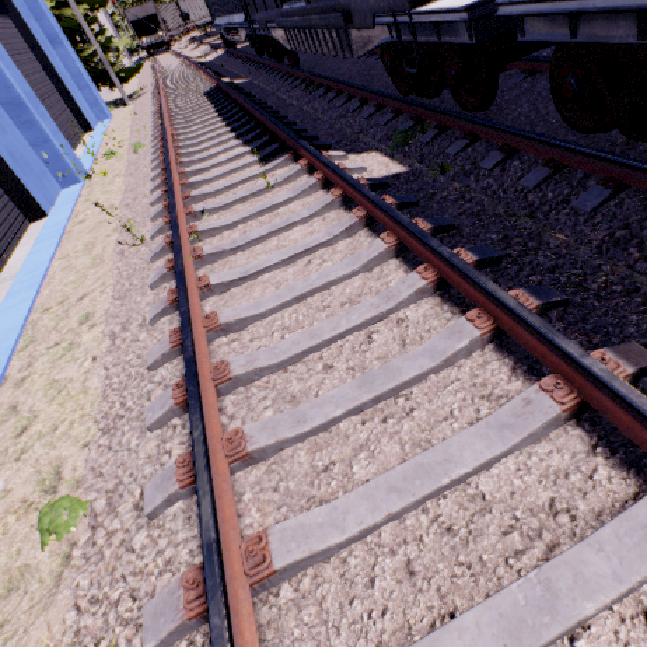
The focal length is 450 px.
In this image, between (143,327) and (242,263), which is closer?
(143,327)

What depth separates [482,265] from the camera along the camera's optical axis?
354 centimetres

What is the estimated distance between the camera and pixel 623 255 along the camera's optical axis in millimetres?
3248

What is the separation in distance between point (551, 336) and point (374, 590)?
160cm

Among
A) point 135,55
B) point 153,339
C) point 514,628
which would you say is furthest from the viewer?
point 135,55

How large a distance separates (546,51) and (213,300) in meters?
7.79

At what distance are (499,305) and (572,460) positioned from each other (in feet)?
3.58

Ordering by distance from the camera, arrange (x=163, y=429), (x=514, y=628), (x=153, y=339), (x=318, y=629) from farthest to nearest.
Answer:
(x=153, y=339) → (x=163, y=429) → (x=318, y=629) → (x=514, y=628)

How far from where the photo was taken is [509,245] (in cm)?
380

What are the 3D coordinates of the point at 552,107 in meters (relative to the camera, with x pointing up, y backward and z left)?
(2.89, -5.71, -3.08)

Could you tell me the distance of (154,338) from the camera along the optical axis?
14.7 ft

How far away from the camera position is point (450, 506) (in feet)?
7.21

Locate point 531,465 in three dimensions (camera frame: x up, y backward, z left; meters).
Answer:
(-0.73, -2.20, -1.08)

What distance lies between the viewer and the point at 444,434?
8.29 feet

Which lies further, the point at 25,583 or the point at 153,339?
the point at 153,339

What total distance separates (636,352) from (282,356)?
236 centimetres

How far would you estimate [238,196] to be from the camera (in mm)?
6621

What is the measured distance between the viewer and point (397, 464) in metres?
2.50

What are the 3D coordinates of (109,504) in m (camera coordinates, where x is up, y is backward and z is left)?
(-1.20, -3.12, 1.38)

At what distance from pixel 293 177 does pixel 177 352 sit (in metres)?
3.61

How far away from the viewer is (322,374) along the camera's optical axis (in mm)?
3286

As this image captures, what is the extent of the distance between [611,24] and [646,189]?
52.3 inches
